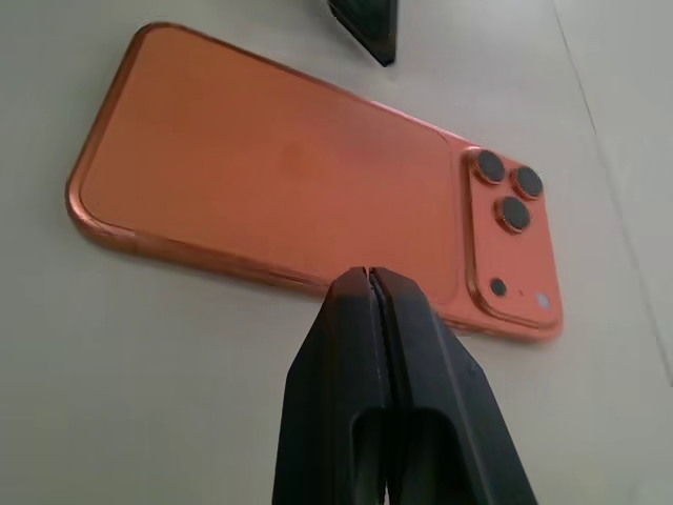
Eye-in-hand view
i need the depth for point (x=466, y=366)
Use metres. 0.065
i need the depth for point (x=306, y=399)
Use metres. 0.061
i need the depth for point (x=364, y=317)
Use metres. 0.071
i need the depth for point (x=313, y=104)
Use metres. 0.150
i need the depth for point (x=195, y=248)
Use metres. 0.113
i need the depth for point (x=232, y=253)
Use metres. 0.117
